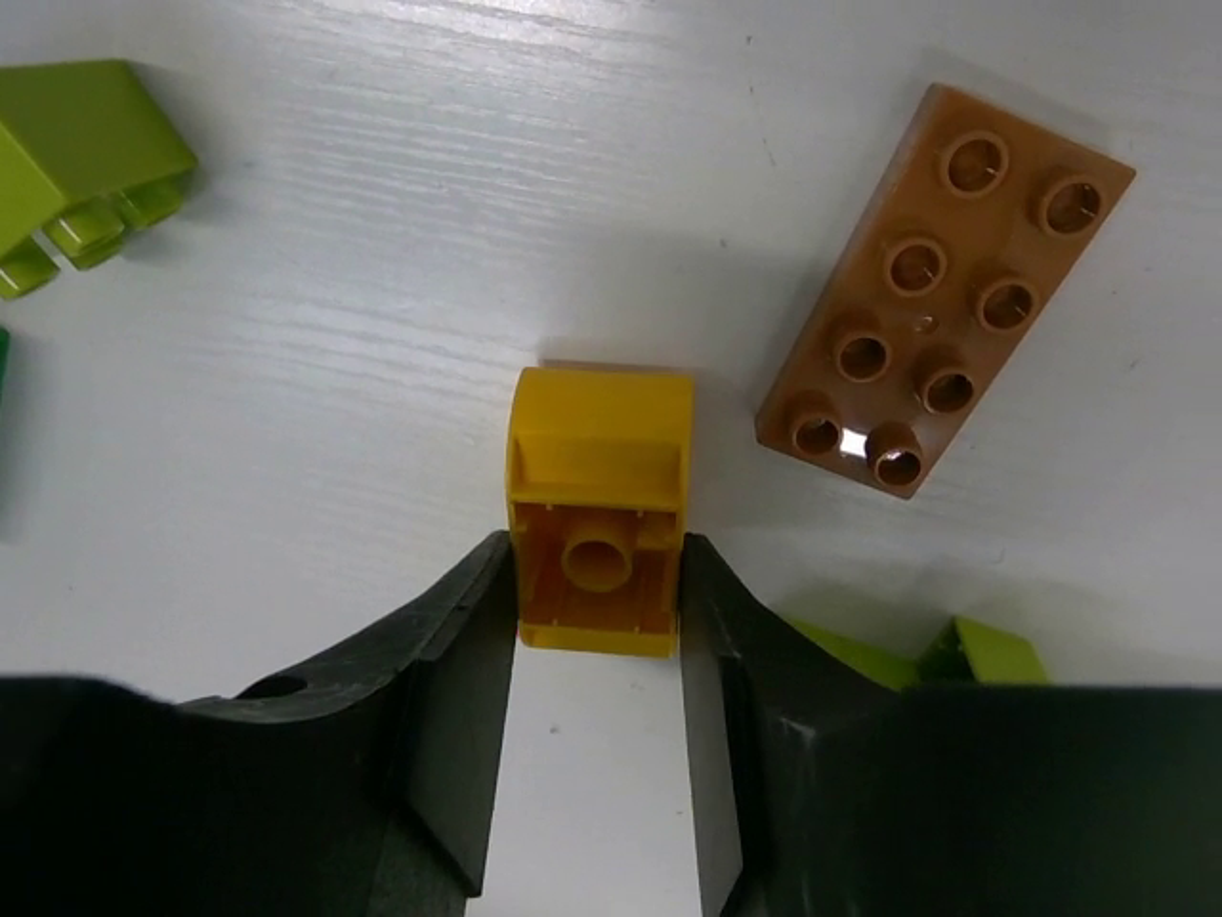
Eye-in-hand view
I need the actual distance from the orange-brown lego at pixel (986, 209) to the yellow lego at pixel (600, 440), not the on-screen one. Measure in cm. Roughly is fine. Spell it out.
seven centimetres
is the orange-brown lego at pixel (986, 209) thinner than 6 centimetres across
yes
